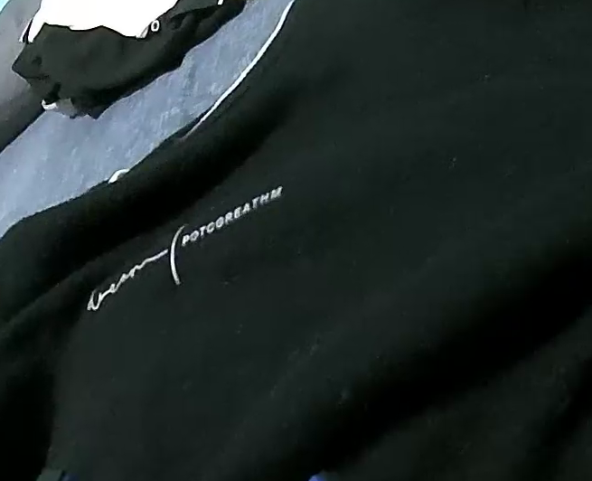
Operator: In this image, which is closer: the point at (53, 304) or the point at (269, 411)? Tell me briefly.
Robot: The point at (269, 411), I think.
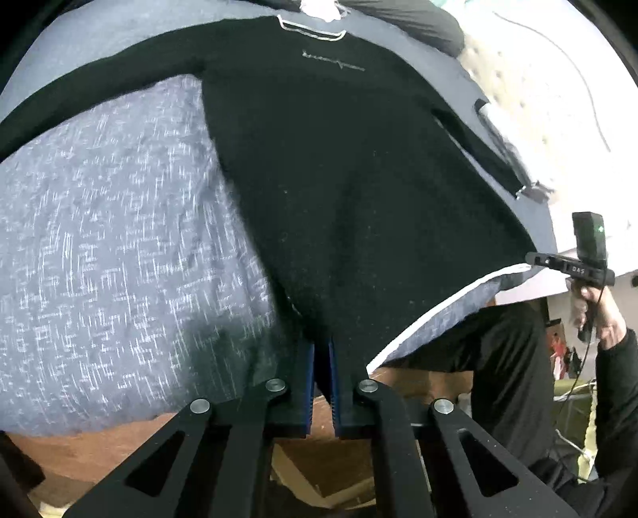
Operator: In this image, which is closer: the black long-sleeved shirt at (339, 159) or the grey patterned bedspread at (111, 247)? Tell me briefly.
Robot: The grey patterned bedspread, I think.
